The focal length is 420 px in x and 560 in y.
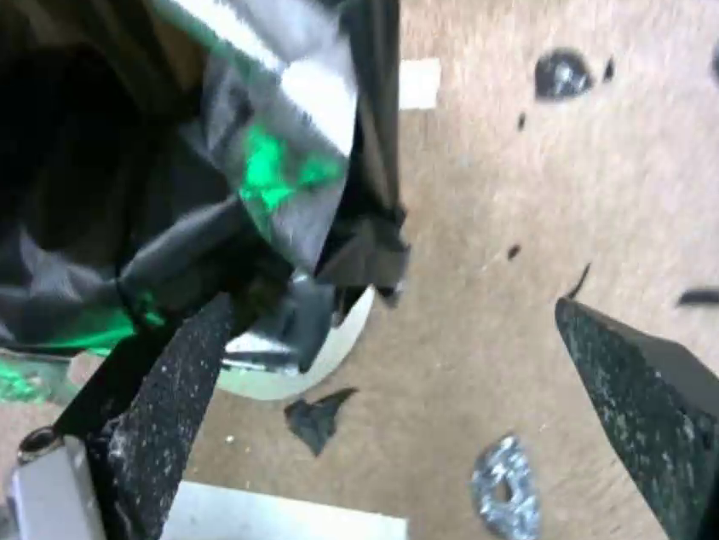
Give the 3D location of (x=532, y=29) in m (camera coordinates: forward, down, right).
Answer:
(0.468, -0.205, 0.197)

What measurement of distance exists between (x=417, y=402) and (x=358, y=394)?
5.8 centimetres

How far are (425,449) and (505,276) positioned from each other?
0.493ft

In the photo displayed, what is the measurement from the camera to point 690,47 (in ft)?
1.412

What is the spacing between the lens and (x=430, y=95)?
0.472 meters

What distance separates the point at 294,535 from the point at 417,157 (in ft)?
1.035

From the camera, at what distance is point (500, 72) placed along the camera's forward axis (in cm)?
46.3

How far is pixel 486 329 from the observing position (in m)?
0.402

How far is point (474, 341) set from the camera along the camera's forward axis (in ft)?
1.316

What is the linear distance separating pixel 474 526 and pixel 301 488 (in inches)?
6.37

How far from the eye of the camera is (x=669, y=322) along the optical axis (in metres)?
0.374

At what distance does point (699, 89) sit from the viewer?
420mm

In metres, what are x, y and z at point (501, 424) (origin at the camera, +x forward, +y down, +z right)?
(0.379, 0.108, 0.132)

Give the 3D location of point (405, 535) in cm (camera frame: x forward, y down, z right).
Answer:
(36.7, 18.1, 4.2)

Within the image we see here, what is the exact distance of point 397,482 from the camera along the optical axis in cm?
38.1

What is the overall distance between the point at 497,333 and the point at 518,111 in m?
0.188

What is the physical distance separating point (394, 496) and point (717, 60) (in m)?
0.471

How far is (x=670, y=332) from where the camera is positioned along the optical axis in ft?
1.220
